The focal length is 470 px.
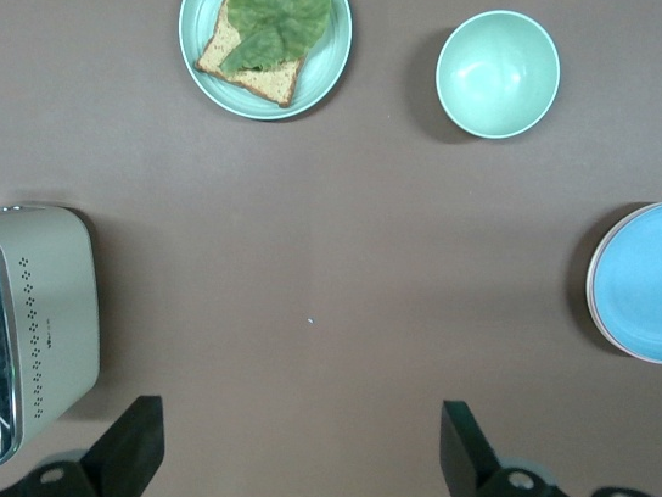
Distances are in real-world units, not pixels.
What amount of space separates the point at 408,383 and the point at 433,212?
0.226 meters

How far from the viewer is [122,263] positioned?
604mm

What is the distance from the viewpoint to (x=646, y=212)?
21.78 inches

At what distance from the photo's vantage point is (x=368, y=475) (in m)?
0.640

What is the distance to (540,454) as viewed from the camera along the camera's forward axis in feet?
2.070

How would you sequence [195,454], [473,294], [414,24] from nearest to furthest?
[414,24] → [473,294] → [195,454]

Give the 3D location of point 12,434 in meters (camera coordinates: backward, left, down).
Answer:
(-0.457, 0.311, 0.181)

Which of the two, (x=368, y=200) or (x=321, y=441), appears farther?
(x=321, y=441)

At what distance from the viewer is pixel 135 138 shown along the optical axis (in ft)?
1.908

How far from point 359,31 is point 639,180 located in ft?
1.277

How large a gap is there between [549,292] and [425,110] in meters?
0.280

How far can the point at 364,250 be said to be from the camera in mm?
596

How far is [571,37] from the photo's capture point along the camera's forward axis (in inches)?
21.83

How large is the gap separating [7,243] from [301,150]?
324 millimetres

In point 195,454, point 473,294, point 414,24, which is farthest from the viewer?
point 195,454

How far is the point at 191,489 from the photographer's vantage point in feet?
2.127

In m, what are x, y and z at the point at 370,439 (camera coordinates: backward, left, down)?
(-0.632, -0.053, 0.256)

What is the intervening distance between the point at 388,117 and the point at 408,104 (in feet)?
0.092

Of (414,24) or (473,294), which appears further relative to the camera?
(473,294)

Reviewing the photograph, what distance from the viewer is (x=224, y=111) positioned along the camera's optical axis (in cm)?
57.5

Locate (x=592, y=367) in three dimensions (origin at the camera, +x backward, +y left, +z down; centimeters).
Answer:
(-61.3, -34.2, 15.6)

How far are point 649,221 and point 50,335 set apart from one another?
2.292ft

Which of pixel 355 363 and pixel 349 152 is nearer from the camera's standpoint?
pixel 349 152
